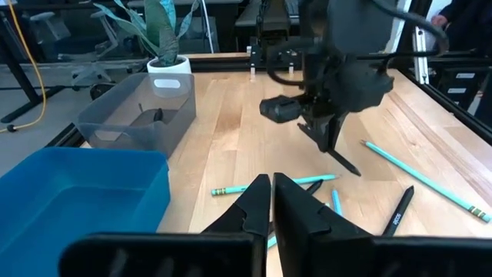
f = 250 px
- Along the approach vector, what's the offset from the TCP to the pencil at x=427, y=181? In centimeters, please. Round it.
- 21 centimeters.
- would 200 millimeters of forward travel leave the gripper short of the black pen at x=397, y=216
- No.
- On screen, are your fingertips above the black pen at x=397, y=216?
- Yes.
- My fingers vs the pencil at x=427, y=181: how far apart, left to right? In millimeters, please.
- Around 240 millimeters to the right.
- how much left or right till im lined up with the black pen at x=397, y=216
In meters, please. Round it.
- 0.17 meters to the right.
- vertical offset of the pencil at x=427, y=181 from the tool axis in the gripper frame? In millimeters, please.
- It's 116 millimeters down.
